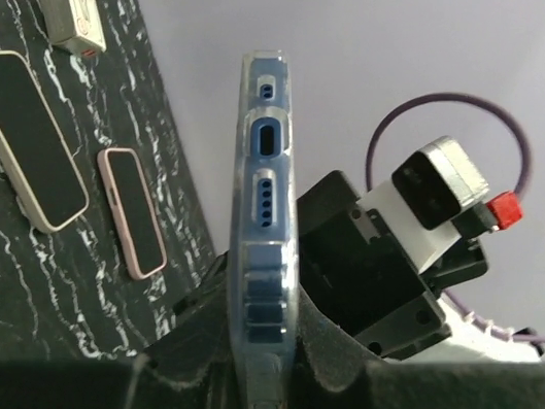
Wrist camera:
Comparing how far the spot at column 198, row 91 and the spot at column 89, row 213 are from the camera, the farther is the spot at column 198, row 91.
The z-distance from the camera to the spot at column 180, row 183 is 70.3 centimetres.
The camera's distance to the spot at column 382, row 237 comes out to 26.0 centimetres.
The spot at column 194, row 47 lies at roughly 74.6 centimetres from the camera.
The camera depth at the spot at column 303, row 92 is 73.8 centimetres.
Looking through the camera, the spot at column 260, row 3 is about 71.8 centimetres away.
